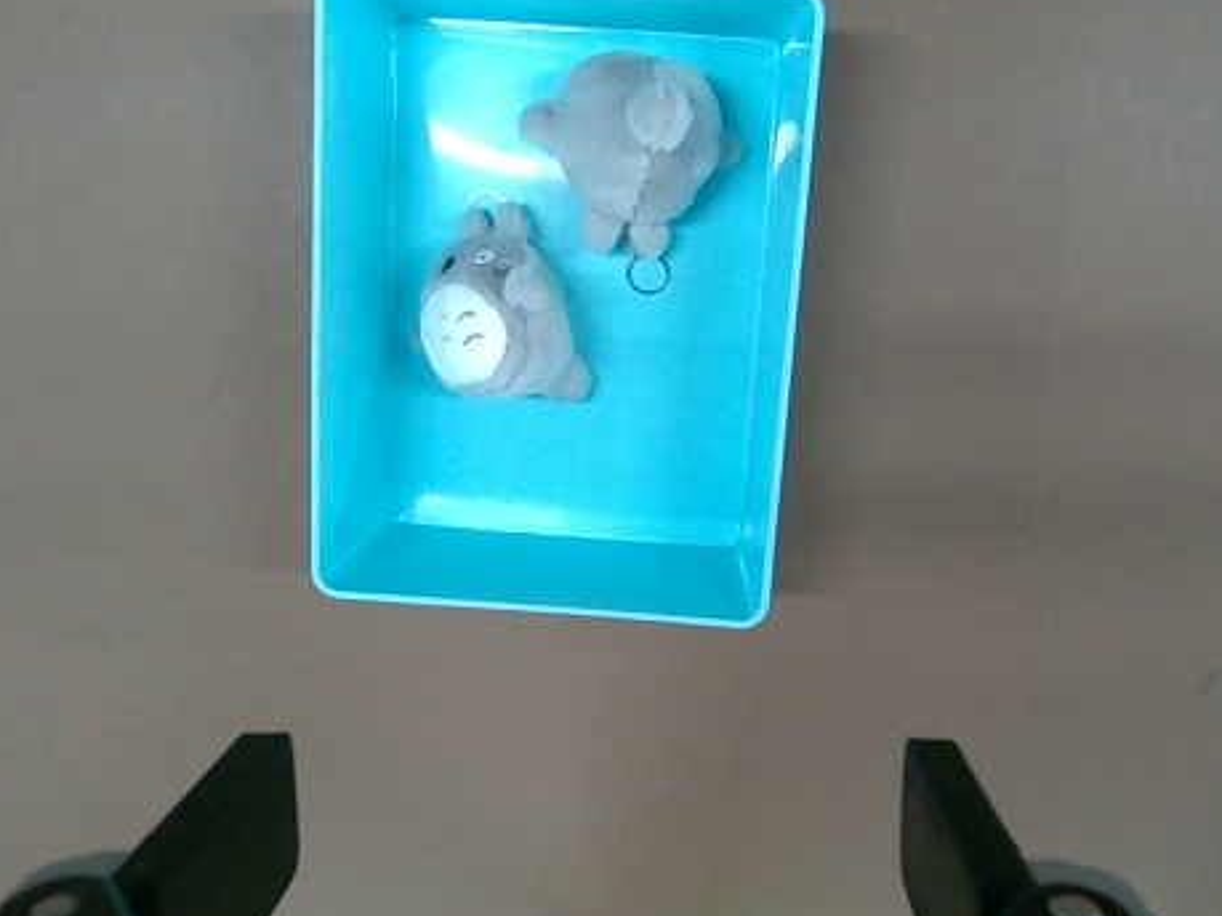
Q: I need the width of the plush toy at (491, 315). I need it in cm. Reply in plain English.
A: Edge to edge, the plush toy at (491, 315) spans 8 cm.
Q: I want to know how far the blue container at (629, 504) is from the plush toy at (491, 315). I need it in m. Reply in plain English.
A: Taking depth into account, the blue container at (629, 504) and the plush toy at (491, 315) are 0.16 m apart.
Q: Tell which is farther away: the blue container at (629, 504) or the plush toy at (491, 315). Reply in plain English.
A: Between the plush toy at (491, 315) and the blue container at (629, 504), the one that lies farther from the camera is the blue container.
